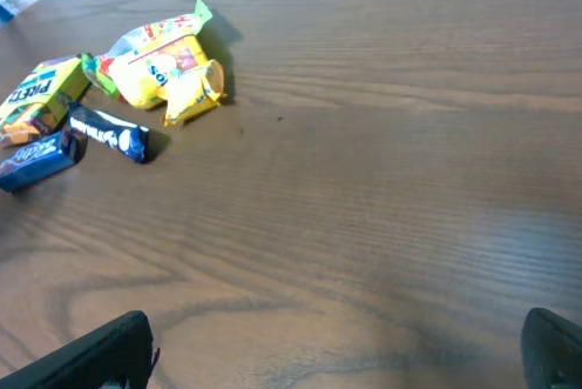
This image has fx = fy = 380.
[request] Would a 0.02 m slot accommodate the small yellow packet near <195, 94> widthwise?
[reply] No.
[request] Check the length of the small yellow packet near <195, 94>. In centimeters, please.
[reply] About 6.1 cm.
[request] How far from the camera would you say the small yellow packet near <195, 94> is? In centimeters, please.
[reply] About 36.4 cm.
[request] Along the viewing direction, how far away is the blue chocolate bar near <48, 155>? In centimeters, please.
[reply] About 37.7 cm.
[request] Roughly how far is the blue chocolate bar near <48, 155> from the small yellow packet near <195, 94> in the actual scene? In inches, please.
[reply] About 6.4 in.
